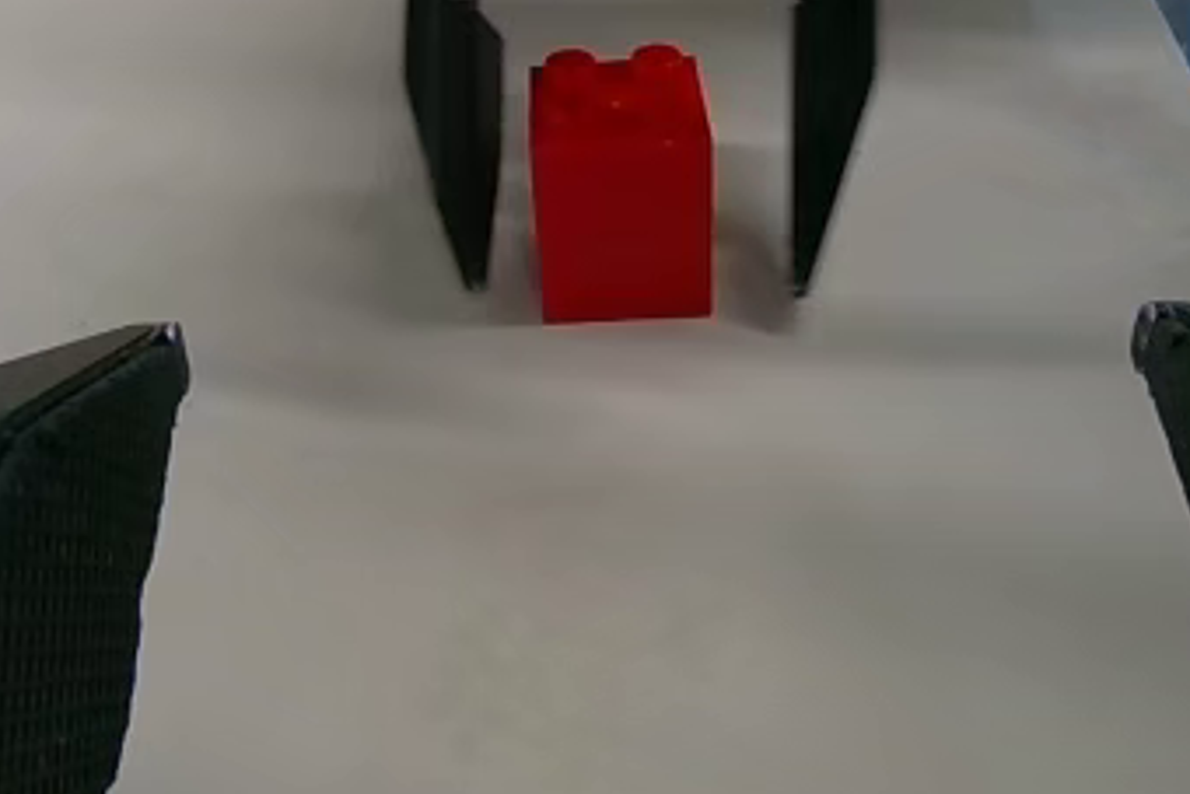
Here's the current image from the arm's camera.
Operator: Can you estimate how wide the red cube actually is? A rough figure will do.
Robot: About 3 cm across.
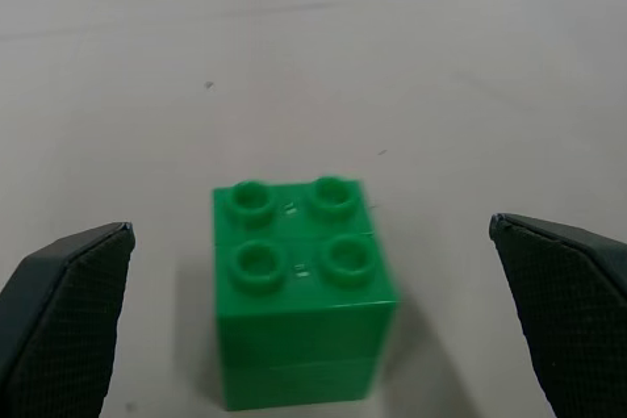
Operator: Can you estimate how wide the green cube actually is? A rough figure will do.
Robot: About 3 cm across.
